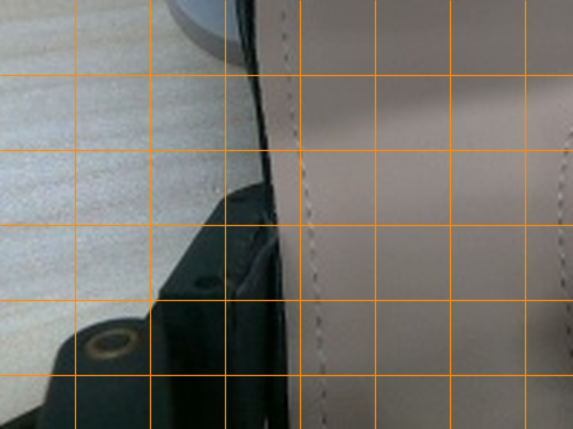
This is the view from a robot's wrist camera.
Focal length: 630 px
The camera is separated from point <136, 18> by 5.7 inches.
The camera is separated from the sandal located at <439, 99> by 3.2 inches.
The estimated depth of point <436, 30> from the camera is 3.2 inches.
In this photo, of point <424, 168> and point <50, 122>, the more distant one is point <50, 122>.
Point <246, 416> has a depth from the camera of 3.0 inches.
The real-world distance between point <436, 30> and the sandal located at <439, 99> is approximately 0.4 inches.
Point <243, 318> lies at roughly 2.9 inches from the camera.
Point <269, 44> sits 3.4 inches from the camera.
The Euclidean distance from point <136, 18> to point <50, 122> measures 1.2 inches.
